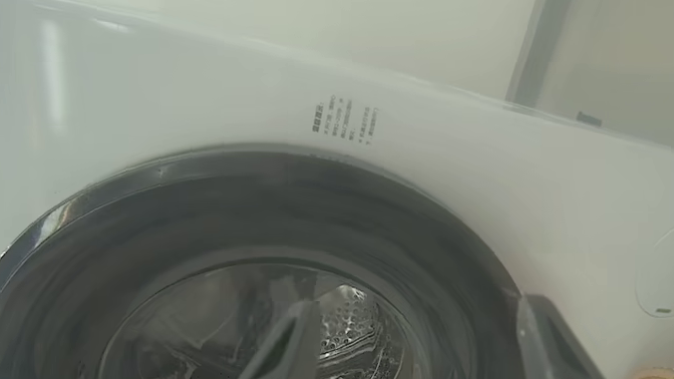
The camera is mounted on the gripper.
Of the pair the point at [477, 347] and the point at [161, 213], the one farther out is the point at [477, 347].
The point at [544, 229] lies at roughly 15.3 in from the camera.
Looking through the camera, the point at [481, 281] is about 14.6 in away.
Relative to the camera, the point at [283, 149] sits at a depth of 13.3 in.
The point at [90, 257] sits 13.4 in from the camera.
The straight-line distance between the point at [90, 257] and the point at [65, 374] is 4.5 in.
